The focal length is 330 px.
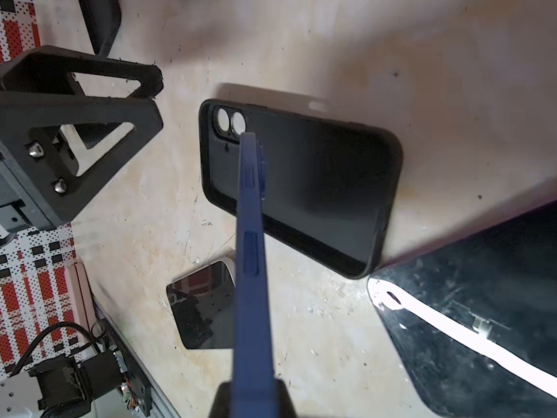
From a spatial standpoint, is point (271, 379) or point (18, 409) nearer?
point (271, 379)

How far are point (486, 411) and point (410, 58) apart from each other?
0.14m

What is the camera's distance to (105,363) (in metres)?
0.52

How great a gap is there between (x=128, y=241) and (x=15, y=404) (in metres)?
0.25

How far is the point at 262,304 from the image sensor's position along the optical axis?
7.3 cm

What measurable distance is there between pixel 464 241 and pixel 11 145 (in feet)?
0.67

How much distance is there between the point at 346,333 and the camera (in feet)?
0.65

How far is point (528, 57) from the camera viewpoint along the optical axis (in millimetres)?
120

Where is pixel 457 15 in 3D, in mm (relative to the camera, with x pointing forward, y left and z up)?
(131, -66, 68)

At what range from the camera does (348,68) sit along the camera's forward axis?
0.541 feet

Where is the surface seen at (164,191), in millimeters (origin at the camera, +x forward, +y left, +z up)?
(329, 118, 16)

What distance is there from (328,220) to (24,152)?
0.16 metres

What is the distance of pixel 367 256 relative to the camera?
0.17m

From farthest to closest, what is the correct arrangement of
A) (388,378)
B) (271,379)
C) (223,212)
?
(223,212), (388,378), (271,379)

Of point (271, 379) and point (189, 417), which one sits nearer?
point (271, 379)

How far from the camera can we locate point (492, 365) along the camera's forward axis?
0.451 feet

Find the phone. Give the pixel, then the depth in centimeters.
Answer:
(205, 309), 29.9 centimeters

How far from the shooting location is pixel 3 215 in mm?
165
